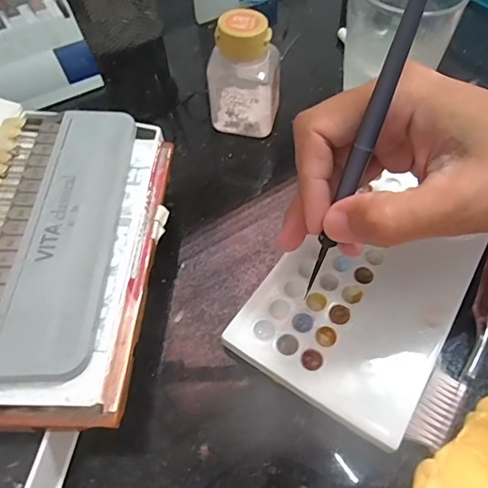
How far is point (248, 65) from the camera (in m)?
0.271
